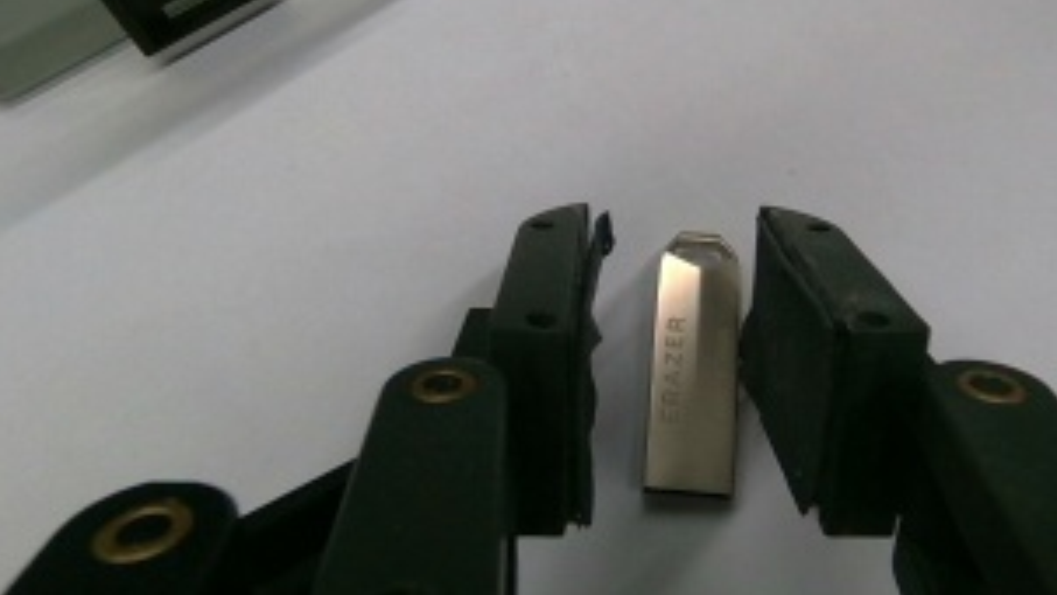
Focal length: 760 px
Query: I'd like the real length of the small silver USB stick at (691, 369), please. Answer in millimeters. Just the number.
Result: 39
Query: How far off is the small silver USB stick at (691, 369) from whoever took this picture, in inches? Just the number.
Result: 4.2
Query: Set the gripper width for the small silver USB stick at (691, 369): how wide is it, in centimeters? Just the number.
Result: 1.2
